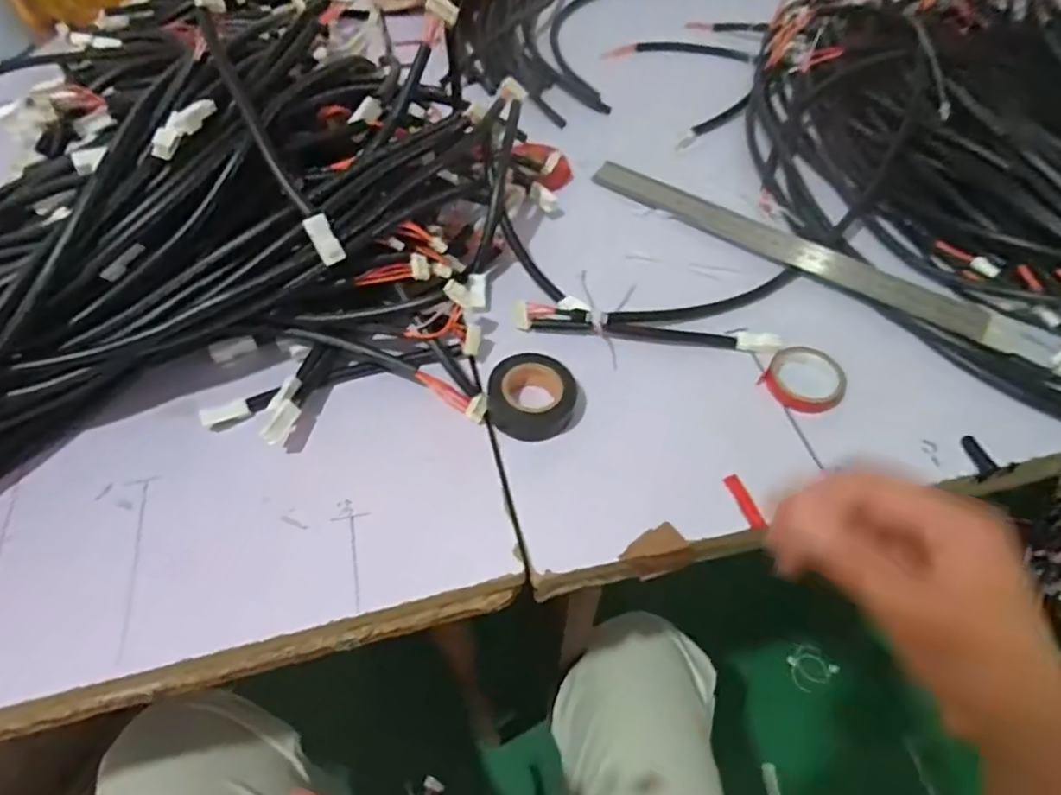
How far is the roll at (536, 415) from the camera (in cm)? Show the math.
Edge pixels: (487, 397), (577, 397)
Actual size: about 5.6 cm
Size in the image = 577 - 487 = 90 px
Focal length: about 630 px
Depth = focal length * actual size / size in the image = 630 * 5.6 / 90 = 39.2 cm
